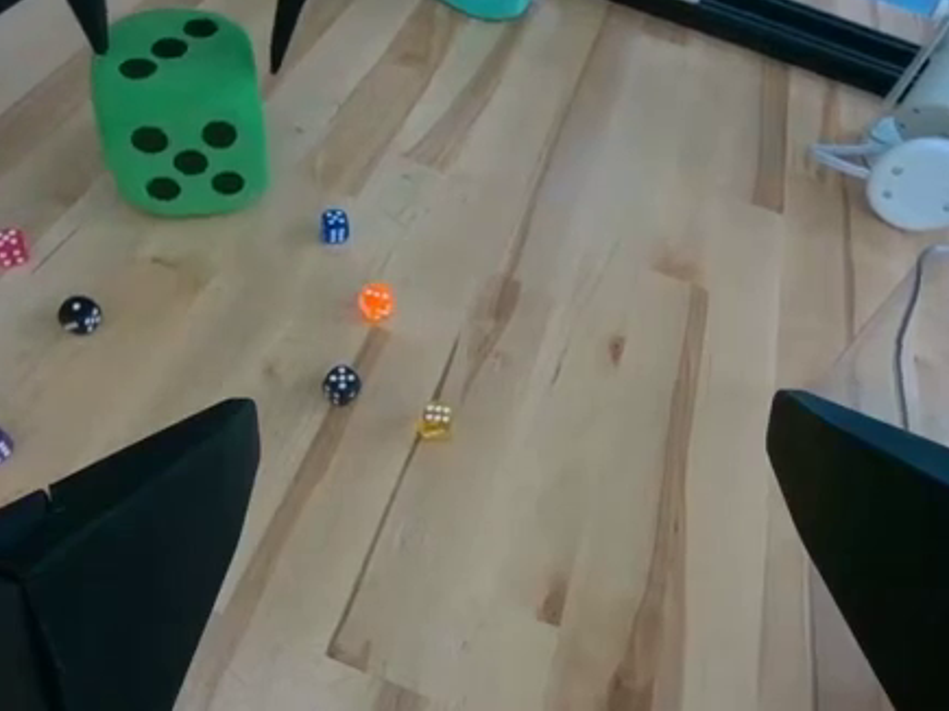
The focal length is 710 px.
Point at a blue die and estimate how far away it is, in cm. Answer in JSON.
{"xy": [332, 219], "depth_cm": 39.4}
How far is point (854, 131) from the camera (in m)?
0.568
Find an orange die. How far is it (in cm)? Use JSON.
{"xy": [376, 297], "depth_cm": 36.9}
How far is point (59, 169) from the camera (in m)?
0.395
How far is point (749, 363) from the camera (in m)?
0.406
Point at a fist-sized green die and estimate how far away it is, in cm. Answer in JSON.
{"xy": [177, 107], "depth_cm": 33.4}
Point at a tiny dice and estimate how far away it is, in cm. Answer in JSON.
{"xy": [9, 240], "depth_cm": 34.7}
